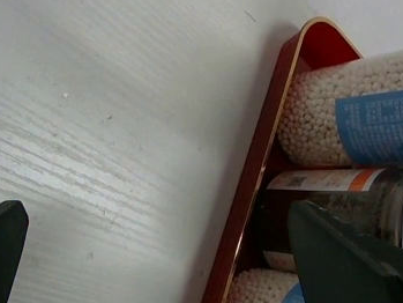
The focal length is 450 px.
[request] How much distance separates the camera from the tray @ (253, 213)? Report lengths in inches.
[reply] 9.8in
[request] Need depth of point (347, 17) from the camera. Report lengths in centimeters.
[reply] 34.0cm
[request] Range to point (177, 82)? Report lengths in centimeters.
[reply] 22.7cm
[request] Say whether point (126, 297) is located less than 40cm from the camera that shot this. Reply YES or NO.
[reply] YES
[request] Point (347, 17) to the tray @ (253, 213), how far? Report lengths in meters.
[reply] 0.178m
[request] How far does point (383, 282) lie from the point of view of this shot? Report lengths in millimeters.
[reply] 82mm
